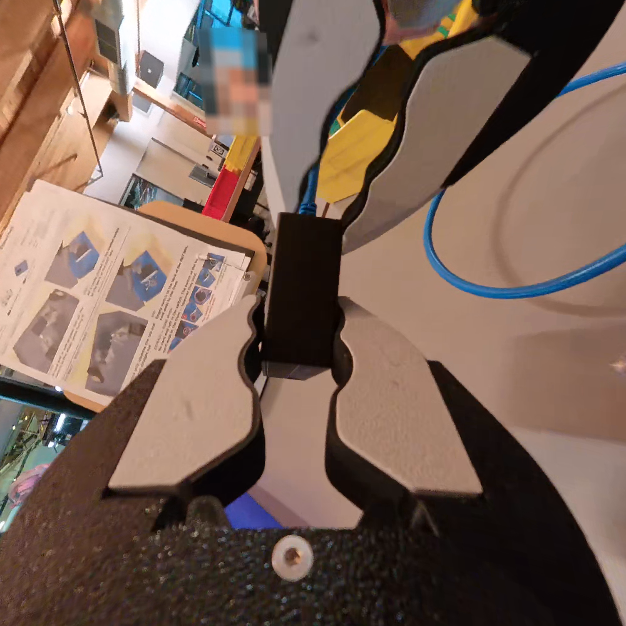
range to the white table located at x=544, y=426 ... 186 millimeters
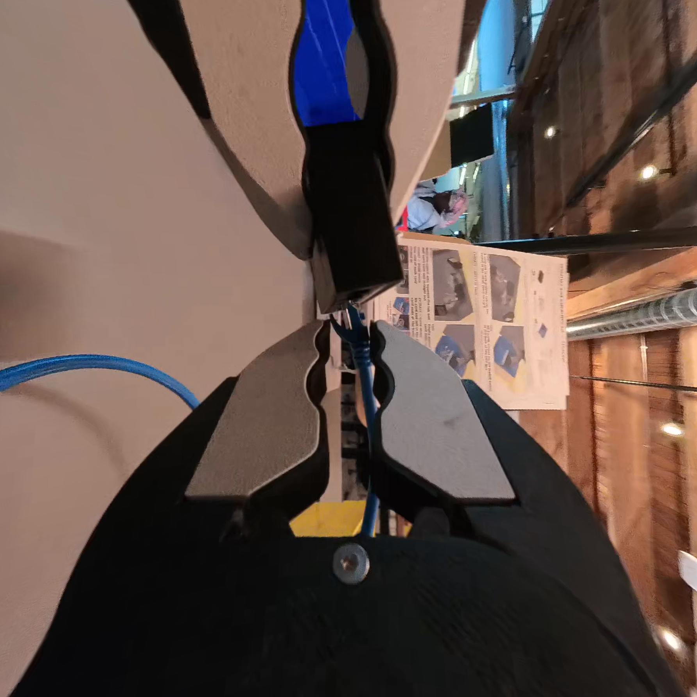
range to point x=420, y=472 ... 68 millimeters
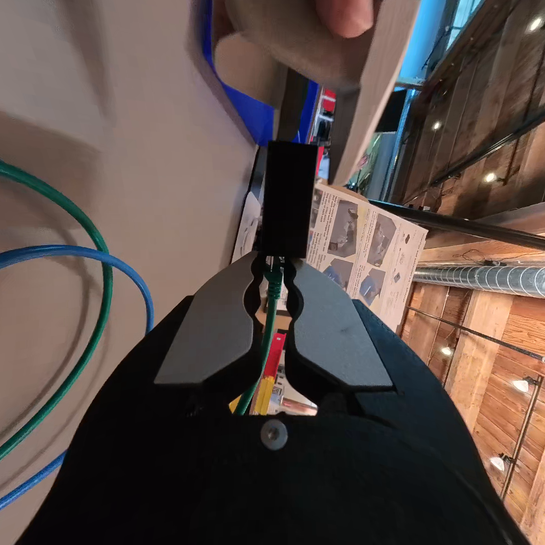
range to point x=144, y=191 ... 216 millimeters
